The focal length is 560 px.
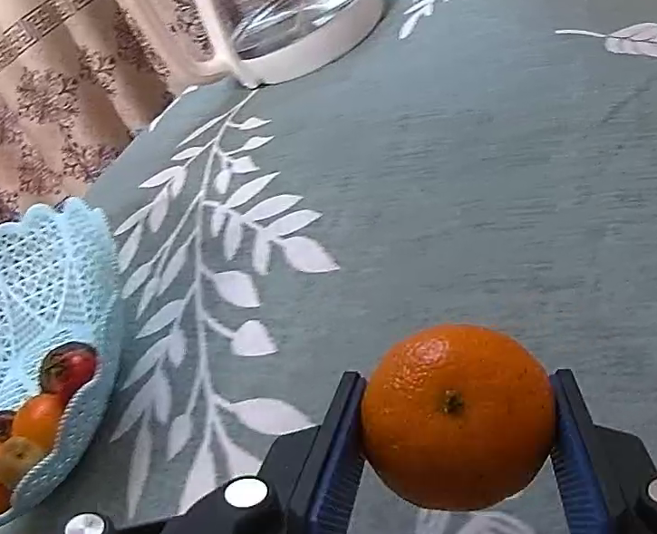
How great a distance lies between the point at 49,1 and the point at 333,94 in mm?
663

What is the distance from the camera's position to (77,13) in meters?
0.699

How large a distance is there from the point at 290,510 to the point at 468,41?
335 millimetres

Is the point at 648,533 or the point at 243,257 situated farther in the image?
the point at 243,257

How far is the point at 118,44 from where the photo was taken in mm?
753

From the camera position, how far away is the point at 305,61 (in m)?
0.431

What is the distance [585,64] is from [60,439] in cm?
31.7

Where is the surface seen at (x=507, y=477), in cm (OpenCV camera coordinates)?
(3.2, 4.0, 9.6)

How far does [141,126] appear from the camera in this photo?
32.22 inches

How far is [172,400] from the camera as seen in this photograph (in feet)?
0.829

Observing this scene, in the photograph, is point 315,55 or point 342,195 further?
point 315,55

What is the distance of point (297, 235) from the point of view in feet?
0.942

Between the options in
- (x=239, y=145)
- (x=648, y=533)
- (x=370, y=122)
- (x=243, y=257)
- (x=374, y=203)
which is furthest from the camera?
(x=239, y=145)

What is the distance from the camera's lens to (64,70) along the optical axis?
2.621ft

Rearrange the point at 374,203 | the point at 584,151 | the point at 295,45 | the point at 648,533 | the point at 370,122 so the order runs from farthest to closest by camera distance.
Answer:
1. the point at 295,45
2. the point at 370,122
3. the point at 374,203
4. the point at 584,151
5. the point at 648,533

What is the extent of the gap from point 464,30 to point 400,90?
0.243 ft

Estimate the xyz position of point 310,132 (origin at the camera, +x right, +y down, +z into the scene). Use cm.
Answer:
(-1.3, -8.5, 35.3)

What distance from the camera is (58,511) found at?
239mm

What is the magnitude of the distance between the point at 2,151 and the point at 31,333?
1033mm

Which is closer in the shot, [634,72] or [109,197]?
[634,72]

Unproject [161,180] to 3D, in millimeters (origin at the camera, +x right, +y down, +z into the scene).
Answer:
(-129, -63, 409)

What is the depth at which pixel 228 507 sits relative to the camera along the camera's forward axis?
0.257 feet

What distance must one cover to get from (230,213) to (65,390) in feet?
0.470
